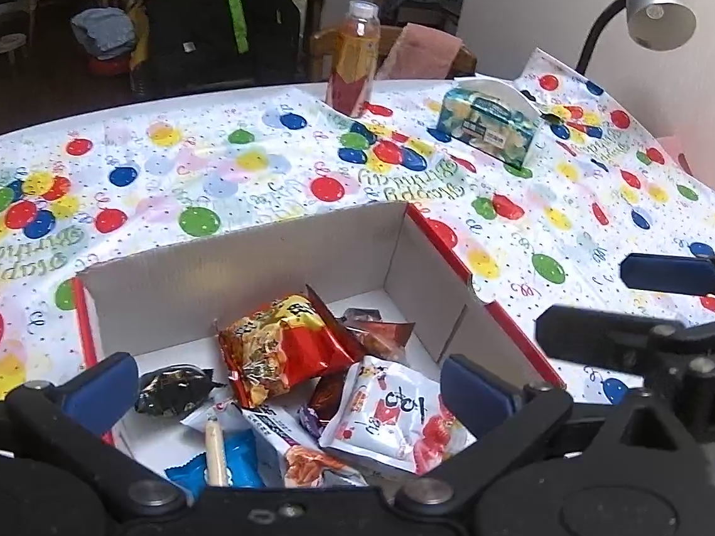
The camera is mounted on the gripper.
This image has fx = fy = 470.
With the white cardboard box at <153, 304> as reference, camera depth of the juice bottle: farther.
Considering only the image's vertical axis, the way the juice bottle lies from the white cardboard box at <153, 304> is up.
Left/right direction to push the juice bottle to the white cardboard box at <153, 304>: left.
